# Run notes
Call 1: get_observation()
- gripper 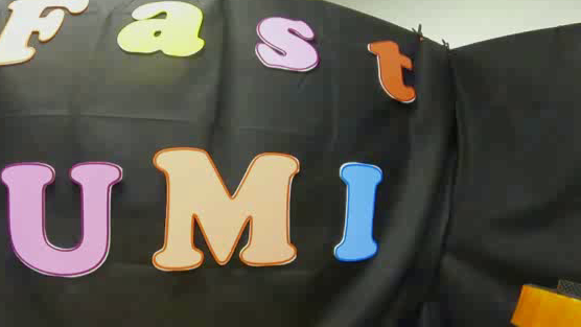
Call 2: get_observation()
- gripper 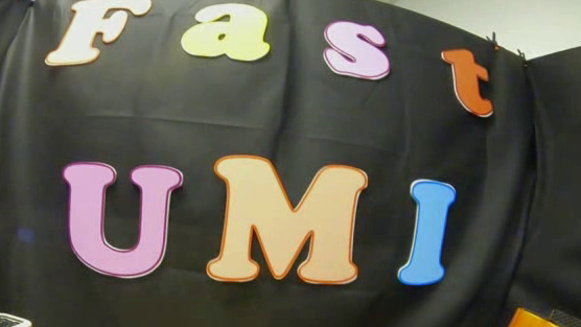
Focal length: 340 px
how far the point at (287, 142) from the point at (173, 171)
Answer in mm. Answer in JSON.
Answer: {"answer_mm": 266}
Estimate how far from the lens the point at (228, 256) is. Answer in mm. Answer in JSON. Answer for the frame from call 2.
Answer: {"answer_mm": 678}
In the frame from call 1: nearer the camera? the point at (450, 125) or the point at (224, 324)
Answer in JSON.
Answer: {"answer": "point at (224, 324)"}
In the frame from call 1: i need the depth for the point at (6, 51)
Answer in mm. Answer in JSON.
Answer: {"answer_mm": 608}
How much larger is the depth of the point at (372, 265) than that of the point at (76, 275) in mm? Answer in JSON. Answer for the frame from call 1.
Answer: {"answer_mm": 271}
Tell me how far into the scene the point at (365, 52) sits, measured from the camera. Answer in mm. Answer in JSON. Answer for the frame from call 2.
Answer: {"answer_mm": 846}
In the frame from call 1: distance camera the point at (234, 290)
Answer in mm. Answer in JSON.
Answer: {"answer_mm": 703}
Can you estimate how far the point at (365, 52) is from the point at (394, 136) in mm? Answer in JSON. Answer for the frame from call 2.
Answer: {"answer_mm": 267}
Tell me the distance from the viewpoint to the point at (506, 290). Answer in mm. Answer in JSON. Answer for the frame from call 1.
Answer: {"answer_mm": 742}
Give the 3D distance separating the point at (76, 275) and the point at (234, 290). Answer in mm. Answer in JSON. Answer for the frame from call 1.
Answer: {"answer_mm": 369}
